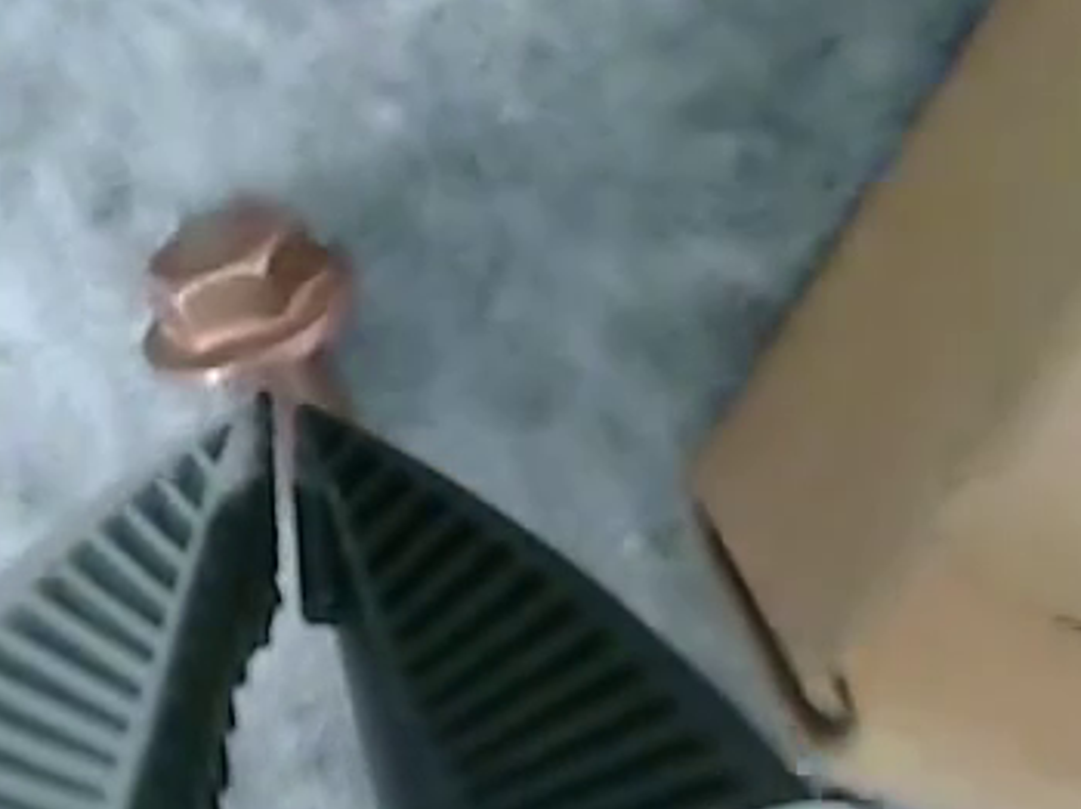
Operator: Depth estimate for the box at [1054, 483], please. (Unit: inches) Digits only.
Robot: 6.3
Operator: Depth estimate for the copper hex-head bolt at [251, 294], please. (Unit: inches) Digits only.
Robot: 5.1
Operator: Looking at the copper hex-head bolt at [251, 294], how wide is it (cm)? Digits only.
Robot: 1.8
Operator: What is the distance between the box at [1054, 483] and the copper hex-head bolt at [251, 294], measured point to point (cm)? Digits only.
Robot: 9.5
